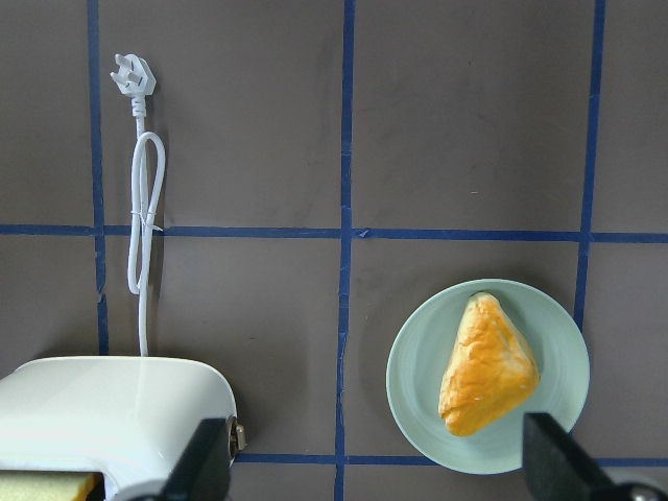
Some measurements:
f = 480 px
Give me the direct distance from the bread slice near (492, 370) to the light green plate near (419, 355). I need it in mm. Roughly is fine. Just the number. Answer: 73
